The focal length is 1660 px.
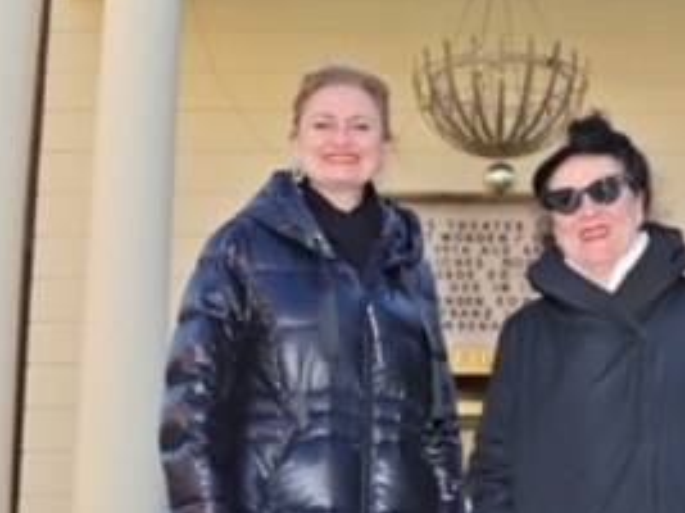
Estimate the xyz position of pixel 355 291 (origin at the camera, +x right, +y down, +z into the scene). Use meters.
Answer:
(0.03, 0.07, 3.28)

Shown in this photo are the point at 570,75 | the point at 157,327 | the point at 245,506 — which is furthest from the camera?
the point at 570,75

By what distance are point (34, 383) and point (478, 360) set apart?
9.77 feet

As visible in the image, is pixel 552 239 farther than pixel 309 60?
No

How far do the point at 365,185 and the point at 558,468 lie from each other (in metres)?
0.70

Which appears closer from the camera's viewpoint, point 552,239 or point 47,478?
point 552,239

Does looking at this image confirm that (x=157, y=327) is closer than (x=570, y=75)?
Yes

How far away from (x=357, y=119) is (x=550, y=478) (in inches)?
31.7

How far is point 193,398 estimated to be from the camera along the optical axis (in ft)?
10.4

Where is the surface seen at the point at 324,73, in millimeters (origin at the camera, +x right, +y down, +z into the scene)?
(-35, -375, 3415)

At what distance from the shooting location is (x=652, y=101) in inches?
457

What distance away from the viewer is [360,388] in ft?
10.6

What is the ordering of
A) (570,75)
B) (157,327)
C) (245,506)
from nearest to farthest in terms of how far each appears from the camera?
(245,506)
(157,327)
(570,75)

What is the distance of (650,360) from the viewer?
3202 millimetres

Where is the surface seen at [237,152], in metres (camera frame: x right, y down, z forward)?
(-0.73, -0.73, 11.78)

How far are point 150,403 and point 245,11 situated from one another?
14.3ft

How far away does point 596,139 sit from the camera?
3380 mm

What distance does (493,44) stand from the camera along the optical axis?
11742 mm

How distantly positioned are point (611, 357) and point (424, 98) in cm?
820

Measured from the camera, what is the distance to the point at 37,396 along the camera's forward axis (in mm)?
11474

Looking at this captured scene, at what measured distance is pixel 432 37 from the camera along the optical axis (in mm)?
11762

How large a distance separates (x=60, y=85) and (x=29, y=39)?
299 centimetres

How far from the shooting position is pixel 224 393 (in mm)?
3234
